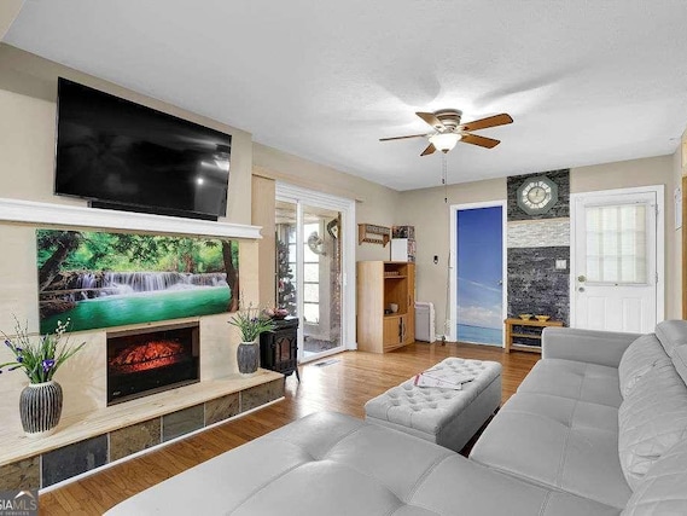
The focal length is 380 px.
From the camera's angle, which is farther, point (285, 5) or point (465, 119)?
point (465, 119)

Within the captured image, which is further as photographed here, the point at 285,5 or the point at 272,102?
the point at 272,102

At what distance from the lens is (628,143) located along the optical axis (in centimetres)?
395

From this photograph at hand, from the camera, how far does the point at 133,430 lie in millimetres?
2406

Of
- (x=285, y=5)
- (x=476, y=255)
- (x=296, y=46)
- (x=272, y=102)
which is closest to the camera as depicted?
(x=285, y=5)

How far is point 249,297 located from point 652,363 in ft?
9.91

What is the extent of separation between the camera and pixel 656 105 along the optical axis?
3026mm

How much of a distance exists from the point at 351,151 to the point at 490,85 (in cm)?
187

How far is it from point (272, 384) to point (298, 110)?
2.34 meters

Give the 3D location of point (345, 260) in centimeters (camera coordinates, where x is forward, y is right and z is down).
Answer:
(542, 4, 4)

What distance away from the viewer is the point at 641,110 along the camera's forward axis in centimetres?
312

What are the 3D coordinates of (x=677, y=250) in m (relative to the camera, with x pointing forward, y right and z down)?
(4.03, 3.59, -0.08)

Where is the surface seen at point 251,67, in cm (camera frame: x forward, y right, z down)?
(250, -60, -125)

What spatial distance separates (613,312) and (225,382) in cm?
467

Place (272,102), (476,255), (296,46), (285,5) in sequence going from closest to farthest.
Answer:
(285,5) < (296,46) < (272,102) < (476,255)

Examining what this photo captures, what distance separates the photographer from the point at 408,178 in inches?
219

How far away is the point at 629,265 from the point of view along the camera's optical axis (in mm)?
4639

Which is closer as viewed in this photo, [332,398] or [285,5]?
[285,5]

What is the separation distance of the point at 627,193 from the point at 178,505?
550 cm

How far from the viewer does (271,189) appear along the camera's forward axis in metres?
4.06

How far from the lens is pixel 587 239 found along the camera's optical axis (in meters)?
4.91

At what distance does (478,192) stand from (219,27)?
455 cm

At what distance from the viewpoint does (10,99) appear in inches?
90.7
